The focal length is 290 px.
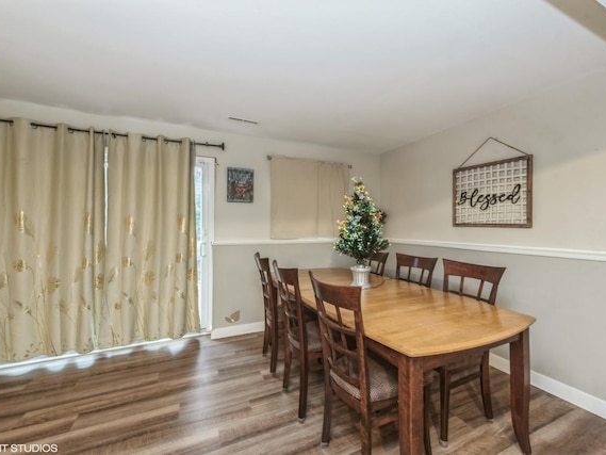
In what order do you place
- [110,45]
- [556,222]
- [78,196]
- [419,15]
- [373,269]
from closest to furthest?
1. [419,15]
2. [110,45]
3. [556,222]
4. [78,196]
5. [373,269]

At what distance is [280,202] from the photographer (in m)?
3.49

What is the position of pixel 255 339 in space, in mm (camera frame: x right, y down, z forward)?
(-521, 1236, 3178)

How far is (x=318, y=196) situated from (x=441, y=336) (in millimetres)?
2585

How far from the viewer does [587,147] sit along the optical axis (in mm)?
1917

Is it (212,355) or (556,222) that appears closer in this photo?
(556,222)

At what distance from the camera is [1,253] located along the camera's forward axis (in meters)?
2.45

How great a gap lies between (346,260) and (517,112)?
2431 millimetres

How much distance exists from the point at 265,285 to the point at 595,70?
2824 mm

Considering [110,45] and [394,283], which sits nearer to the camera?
[110,45]

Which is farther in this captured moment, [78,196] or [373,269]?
[373,269]

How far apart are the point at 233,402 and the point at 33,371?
1.87 meters

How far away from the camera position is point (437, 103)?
7.83 ft

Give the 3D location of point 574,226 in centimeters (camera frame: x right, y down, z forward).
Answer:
(195, -1, 197)

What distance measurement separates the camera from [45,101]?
252 centimetres

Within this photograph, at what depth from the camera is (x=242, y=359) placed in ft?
8.86

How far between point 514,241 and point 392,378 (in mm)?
1745

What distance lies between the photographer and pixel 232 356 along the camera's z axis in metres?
2.77

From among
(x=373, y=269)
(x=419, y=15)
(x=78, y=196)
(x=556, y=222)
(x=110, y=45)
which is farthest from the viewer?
(x=373, y=269)

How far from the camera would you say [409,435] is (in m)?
1.15

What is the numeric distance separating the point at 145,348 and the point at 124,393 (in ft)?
2.64

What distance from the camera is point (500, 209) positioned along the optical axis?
2.45m

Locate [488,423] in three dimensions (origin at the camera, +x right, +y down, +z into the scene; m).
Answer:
(1.18, 1.24, 1.76)
